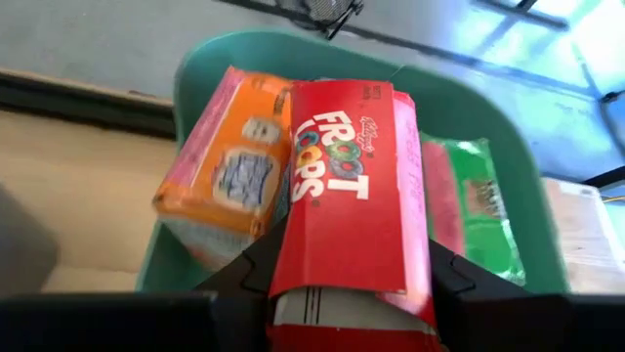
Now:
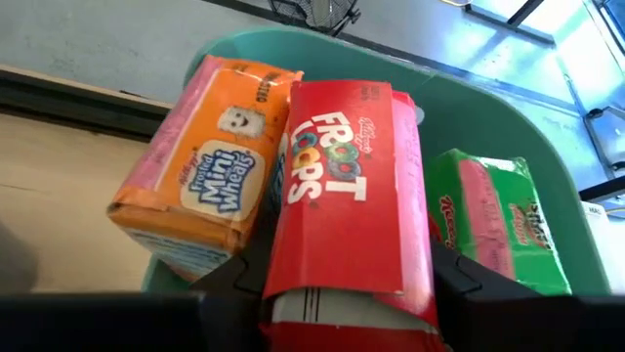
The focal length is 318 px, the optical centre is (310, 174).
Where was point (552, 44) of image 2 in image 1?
[565, 27]
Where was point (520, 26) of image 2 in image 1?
[530, 11]
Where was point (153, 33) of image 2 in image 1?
[161, 33]
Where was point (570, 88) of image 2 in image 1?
[585, 72]
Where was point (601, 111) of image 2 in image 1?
[616, 95]
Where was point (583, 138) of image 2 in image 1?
[598, 122]
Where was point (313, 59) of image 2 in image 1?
[291, 55]
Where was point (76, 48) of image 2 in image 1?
[88, 51]
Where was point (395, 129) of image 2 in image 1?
moved
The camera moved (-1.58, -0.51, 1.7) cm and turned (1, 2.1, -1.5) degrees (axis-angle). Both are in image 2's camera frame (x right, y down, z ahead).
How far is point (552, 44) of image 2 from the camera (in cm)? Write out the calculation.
In image 1: (565, 27)
Lens distortion: small
Corrected for the turn = (565, 27) rotated by (-1, -2.1, 1.5) degrees = (548, 44)
Parallax in x = 548 - 552 = -4 px, too small to triangulate
Depth by eye ≈ 235.9 cm
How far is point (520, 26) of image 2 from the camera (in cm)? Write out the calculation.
In image 1: (530, 11)
Lens distortion: small
Corrected for the turn = (530, 11) rotated by (-1, -2.1, 1.5) degrees = (515, 27)
Parallax in x = 515 - 520 = -5 px, too small to triangulate
Depth by eye ≈ 229.4 cm
